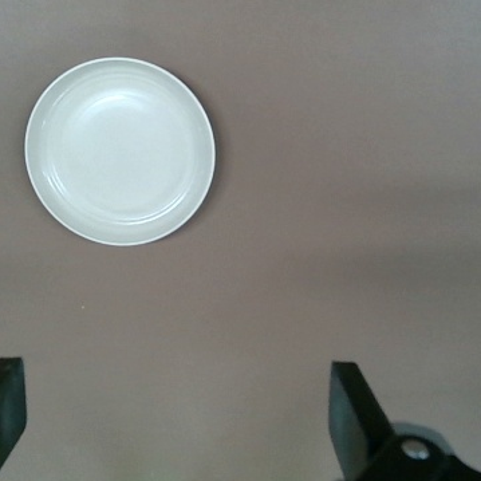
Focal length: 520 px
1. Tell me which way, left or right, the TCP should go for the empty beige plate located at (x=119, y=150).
Easy: left.
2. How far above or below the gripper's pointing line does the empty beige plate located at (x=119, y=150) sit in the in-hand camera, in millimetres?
Jog 50 mm up.
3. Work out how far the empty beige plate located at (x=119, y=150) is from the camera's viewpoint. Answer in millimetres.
Its depth is about 559 mm.
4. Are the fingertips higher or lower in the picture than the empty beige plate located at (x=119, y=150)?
The fingertips are lower in the picture.
